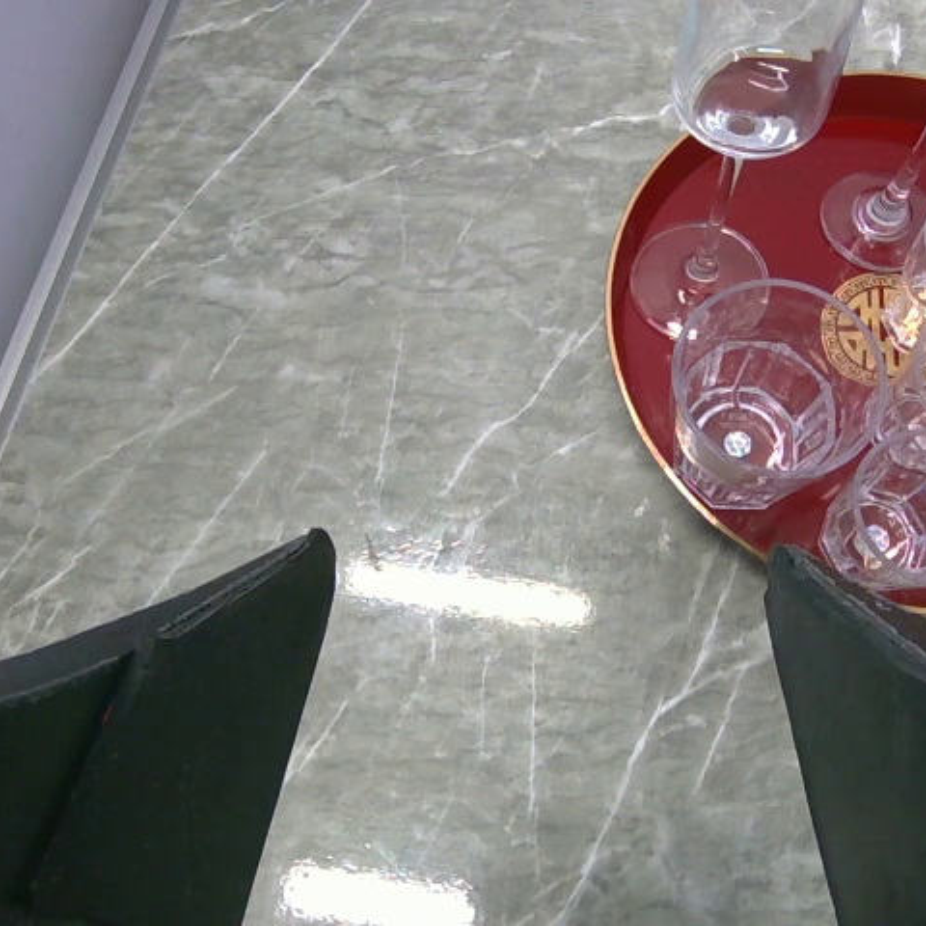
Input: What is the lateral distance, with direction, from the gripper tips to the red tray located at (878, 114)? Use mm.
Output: Right by 176 millimeters.
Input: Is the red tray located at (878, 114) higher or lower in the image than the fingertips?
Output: Higher.
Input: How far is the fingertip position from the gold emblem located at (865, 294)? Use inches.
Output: ~12.7 inches.
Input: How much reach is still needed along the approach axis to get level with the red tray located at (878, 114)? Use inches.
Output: ~14.0 inches.
